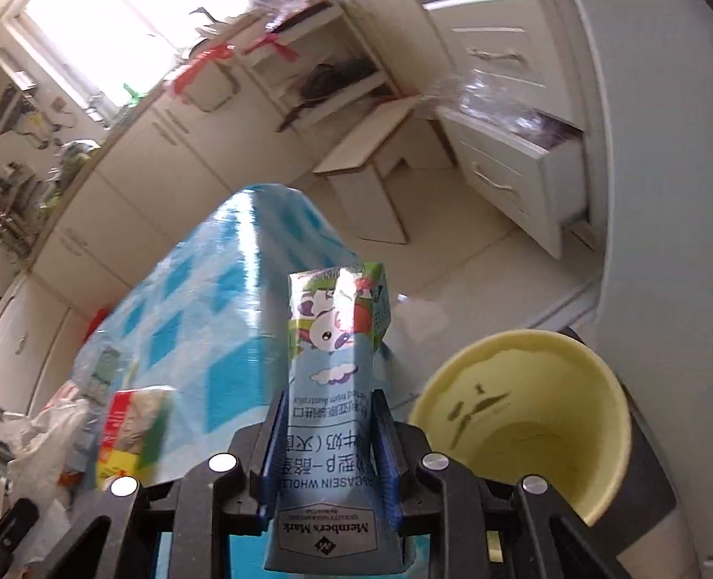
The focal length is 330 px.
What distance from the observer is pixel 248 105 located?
3.497ft

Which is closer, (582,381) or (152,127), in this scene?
(582,381)

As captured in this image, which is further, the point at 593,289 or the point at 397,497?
the point at 593,289

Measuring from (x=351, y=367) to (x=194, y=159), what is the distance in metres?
1.335

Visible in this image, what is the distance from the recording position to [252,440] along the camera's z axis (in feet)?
0.279

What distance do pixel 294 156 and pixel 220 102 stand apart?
387 mm

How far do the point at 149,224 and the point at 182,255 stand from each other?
108.9cm

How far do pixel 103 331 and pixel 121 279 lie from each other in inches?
44.68

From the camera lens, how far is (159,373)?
0.260 metres

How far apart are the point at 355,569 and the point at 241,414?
4.87 inches

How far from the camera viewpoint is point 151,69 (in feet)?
3.962

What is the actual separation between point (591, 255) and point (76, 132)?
231.4 centimetres

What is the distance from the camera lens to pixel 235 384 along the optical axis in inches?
7.50

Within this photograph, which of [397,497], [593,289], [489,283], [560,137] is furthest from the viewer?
[489,283]

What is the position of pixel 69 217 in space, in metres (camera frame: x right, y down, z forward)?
(-1.288, -0.376, 1.056)

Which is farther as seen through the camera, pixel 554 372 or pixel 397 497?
pixel 554 372

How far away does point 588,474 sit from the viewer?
266mm

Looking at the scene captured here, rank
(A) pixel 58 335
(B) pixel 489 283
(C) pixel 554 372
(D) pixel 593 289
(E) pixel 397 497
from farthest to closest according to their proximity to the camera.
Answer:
(A) pixel 58 335, (B) pixel 489 283, (D) pixel 593 289, (C) pixel 554 372, (E) pixel 397 497

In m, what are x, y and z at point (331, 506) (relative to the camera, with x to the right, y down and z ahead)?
(-0.006, 0.061, 0.078)

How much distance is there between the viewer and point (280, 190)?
508 millimetres

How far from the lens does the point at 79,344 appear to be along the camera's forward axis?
4.072ft

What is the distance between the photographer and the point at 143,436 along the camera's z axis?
0.188 metres

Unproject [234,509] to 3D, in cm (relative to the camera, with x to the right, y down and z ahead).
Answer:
(-2.8, 5.1, 6.0)
